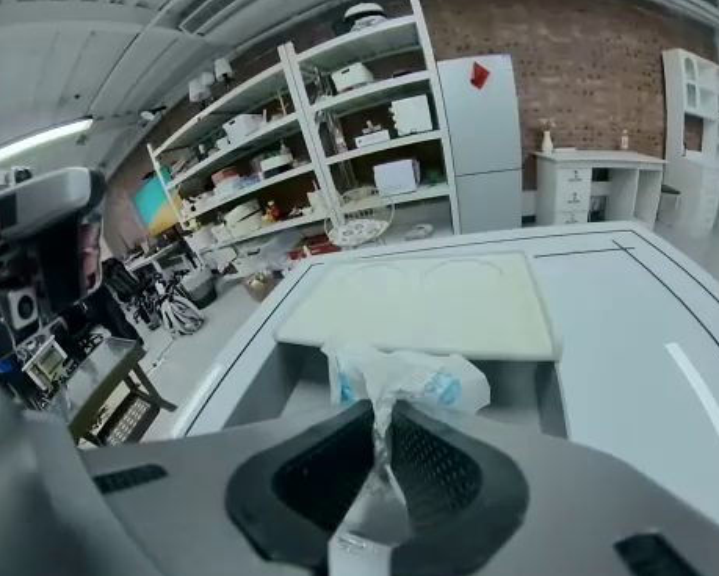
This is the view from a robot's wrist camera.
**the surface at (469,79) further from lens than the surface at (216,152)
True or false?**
False.

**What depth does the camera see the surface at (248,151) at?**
It's 7.7 ft away.

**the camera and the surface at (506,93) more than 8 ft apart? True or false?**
False.

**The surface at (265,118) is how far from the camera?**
It's roughly 6.2 ft from the lens.

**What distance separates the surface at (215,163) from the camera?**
Estimated at 7.3 ft.

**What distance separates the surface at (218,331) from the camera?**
About 7.0 ft.

